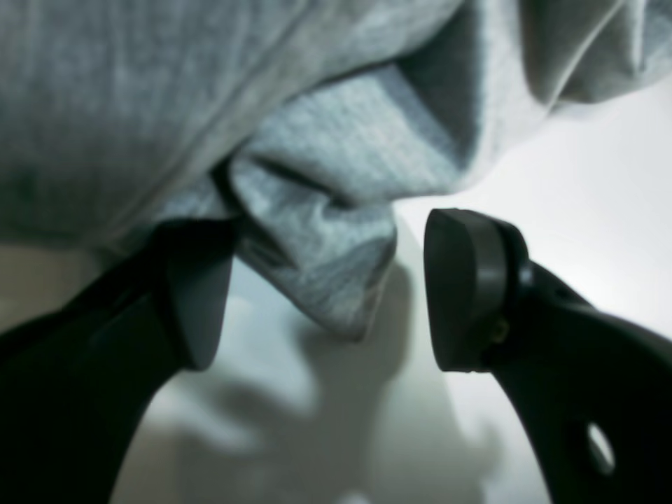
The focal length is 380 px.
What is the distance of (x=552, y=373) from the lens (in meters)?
0.070

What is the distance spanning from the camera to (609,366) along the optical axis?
0.060 metres

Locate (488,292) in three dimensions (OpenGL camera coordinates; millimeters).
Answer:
(30, -8, -75)

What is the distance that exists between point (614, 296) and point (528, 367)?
3.22 inches

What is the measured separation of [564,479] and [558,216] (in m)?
0.095

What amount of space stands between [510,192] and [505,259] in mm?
70

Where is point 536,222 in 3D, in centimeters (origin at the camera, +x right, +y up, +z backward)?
(7.1, 1.1, -13.5)

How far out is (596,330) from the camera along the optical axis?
0.062m

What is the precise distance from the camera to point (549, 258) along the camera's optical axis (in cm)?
13.3

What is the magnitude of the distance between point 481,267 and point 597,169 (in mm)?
102

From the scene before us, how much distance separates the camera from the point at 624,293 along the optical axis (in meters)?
0.133

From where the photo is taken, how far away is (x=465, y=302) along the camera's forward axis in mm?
78

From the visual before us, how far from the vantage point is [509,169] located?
138 mm

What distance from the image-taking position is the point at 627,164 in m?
0.143

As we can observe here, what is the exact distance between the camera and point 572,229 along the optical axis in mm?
135

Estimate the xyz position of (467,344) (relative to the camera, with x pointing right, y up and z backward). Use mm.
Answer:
(28, -20, -81)

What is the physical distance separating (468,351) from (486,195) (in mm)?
71

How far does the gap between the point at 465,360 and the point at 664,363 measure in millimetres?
37
